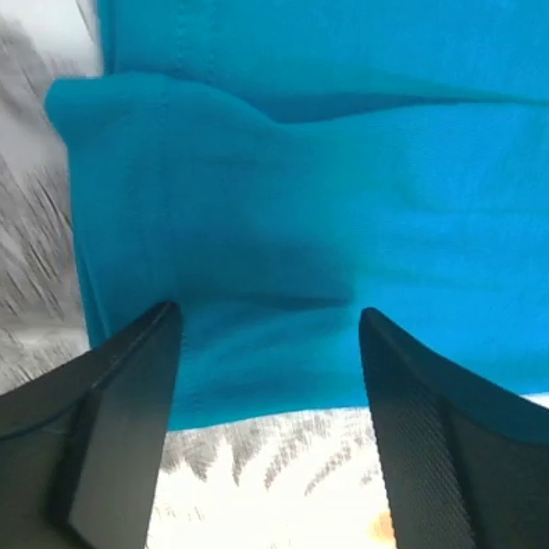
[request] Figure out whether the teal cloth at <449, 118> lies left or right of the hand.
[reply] Right.
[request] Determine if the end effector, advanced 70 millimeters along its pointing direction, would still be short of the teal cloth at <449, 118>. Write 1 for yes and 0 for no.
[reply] 0
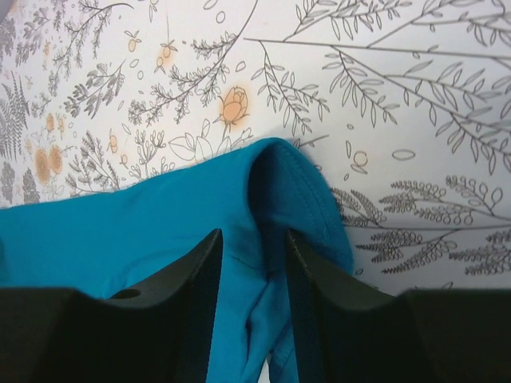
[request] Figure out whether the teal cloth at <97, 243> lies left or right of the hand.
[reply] Left.
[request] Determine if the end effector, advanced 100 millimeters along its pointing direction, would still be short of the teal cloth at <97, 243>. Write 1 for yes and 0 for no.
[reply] 0
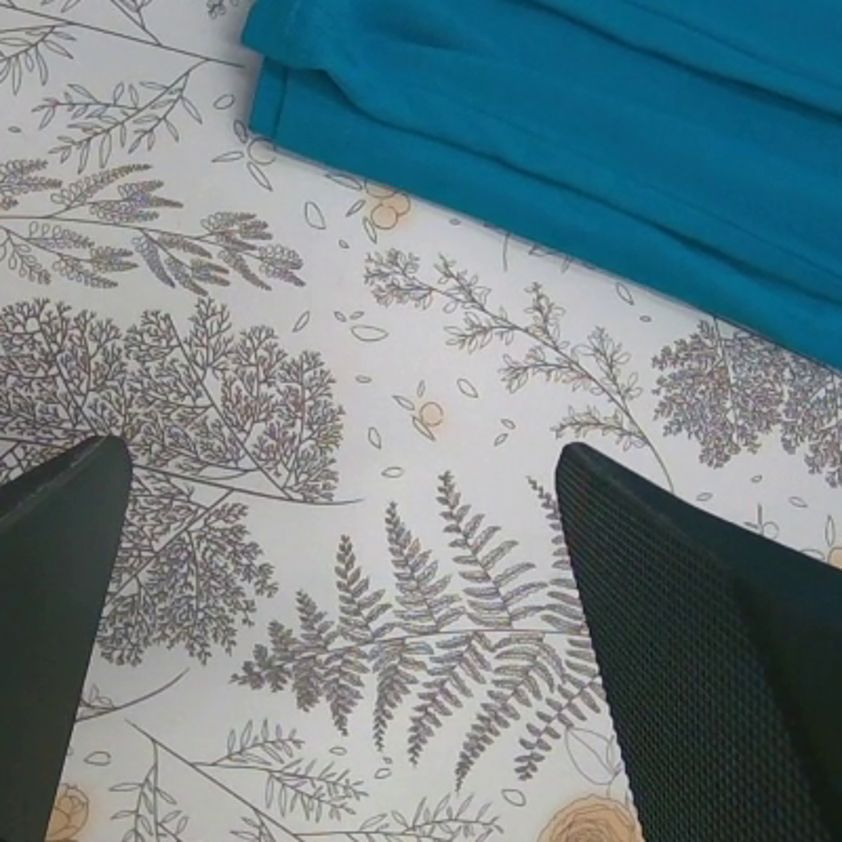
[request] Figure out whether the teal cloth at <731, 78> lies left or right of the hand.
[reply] Right.
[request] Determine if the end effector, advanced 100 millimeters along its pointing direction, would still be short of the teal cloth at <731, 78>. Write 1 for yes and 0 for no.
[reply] 1
